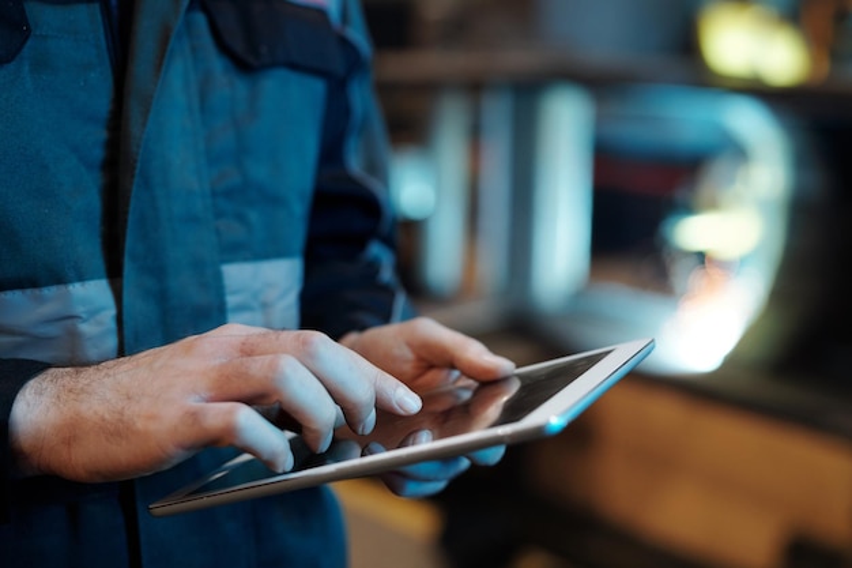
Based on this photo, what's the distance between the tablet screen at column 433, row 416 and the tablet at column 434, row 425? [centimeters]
2 cm
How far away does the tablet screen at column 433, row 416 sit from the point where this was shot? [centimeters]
64 cm
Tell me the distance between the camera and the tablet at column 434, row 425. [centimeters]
62 cm
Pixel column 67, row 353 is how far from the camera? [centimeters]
66 cm
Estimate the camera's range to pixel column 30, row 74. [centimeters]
65 cm
